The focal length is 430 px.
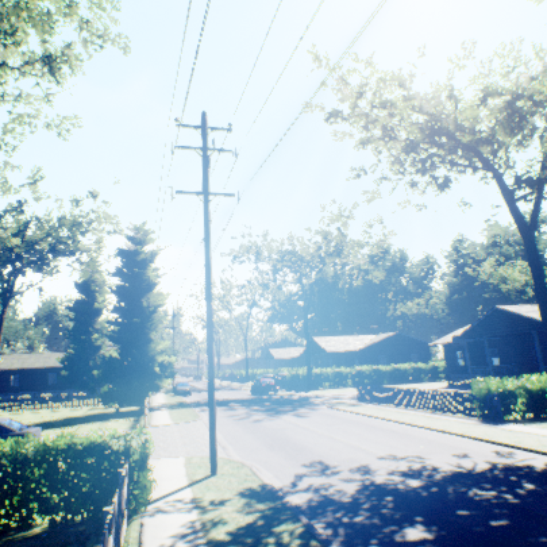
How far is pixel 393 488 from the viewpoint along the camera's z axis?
11.1m

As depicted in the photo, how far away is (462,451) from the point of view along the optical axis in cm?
1496

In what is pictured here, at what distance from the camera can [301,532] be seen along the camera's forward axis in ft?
26.9

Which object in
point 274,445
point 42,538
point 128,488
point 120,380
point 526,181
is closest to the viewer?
point 42,538

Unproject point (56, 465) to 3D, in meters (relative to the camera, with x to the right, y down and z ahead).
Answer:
(-4.69, 4.10, 9.21)

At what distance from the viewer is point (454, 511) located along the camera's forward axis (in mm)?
9325

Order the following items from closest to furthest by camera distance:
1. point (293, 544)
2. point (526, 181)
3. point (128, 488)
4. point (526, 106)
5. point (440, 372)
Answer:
point (293, 544)
point (128, 488)
point (526, 181)
point (526, 106)
point (440, 372)

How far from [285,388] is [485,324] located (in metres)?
24.9

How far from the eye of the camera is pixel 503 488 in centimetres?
1075

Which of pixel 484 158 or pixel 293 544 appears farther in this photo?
pixel 484 158

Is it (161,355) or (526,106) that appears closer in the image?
(526,106)

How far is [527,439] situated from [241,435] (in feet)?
37.5

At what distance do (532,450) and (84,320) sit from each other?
58.3 metres

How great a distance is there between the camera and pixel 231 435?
20.4 m

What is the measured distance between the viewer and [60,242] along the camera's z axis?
41140 mm

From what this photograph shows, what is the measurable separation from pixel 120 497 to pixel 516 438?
14.5 m

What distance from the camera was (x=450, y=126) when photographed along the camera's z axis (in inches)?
900

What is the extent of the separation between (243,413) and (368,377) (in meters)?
28.7

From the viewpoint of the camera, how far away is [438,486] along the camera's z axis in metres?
11.1

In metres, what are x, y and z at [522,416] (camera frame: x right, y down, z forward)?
(11.67, 6.72, 21.29)

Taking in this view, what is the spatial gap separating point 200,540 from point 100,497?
2.64 metres

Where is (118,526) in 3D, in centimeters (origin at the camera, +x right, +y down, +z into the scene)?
(-249, 401, 692)

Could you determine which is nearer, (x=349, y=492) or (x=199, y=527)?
(x=199, y=527)
